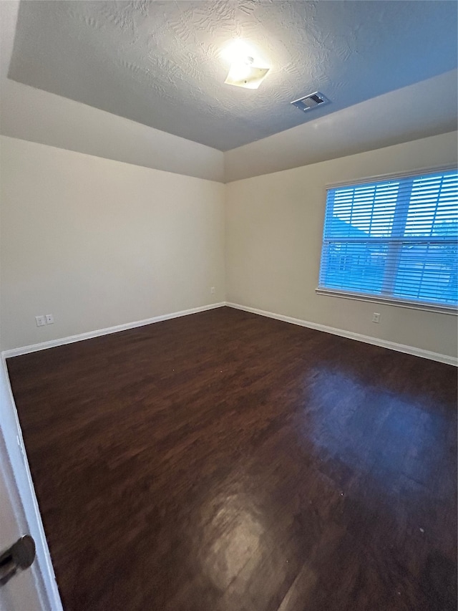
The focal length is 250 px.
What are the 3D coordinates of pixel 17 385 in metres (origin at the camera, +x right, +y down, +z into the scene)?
(-2.00, 0.75, 2.40)

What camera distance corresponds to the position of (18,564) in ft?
1.21

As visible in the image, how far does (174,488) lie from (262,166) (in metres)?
4.07

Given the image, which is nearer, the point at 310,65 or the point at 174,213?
the point at 310,65

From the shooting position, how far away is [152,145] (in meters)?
3.27

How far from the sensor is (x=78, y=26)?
5.13 ft

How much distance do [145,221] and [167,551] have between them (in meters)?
3.68

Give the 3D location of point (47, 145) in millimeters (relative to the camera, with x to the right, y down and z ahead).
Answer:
(-2030, -1786, 2850)

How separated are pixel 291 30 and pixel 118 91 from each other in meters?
1.52

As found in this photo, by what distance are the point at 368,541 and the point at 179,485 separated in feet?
3.20

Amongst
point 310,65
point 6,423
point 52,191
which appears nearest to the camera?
point 6,423

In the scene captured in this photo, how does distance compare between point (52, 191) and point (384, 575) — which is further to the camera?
point (52, 191)

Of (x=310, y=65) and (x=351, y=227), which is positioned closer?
(x=310, y=65)

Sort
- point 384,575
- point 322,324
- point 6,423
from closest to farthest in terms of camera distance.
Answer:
point 6,423 < point 384,575 < point 322,324

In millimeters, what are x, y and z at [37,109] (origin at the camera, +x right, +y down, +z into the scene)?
(-1808, -1845, 2404)

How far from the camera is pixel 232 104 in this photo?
249cm

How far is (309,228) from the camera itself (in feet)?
12.3

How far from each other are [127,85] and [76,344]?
2871 millimetres

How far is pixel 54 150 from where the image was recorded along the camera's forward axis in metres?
2.91

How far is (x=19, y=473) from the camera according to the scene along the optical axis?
0.77 metres

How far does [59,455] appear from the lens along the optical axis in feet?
5.41

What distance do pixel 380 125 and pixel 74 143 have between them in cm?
334

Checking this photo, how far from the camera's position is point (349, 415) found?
6.73 ft
